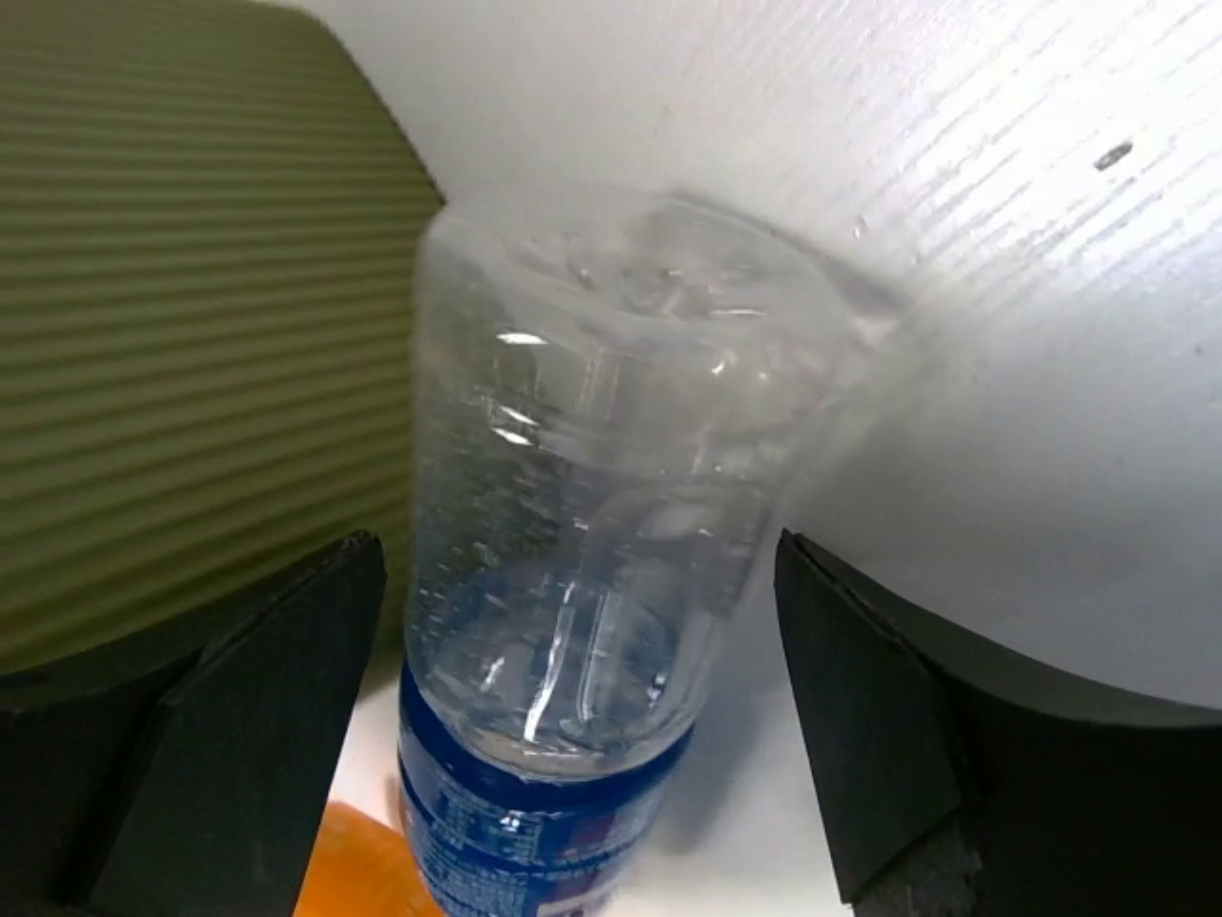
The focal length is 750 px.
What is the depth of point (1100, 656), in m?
0.114
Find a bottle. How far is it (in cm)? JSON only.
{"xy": [625, 363], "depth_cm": 13.5}
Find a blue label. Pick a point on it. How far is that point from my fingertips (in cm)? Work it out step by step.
Where the fingertips would meet: at (579, 553), depth: about 14.9 cm
Blue label: at (506, 845), depth: about 14.6 cm
Ahead = object depth - fingertip depth = 14.6 - 14.9 = -0.3 cm
Right of the fingertips: about -1.4 cm
Down from the fingertips: about 5.7 cm
Straight-line distance = sqrt(ahead^2 + right^2 + down^2) = sqrt((-0.3)^2 + (-1.4)^2 + 5.7^2) = 5.9 cm
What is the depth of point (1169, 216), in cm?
9.3
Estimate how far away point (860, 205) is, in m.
0.119
